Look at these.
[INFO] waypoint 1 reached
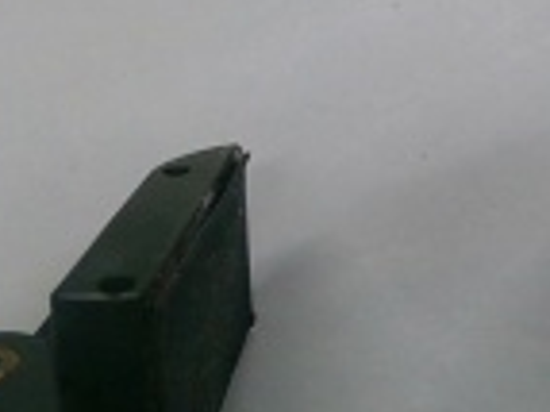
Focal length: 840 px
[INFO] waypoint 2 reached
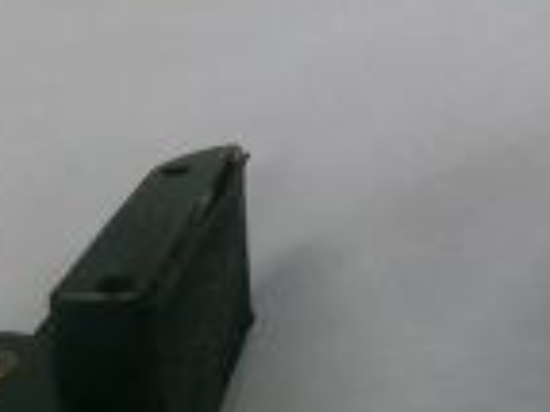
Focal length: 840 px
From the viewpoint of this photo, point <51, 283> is 0.115 metres away.
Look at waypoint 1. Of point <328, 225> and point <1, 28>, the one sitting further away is point <1, 28>.
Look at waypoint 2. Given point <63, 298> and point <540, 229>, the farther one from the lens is point <540, 229>.
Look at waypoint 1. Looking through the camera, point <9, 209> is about 0.121 metres away.
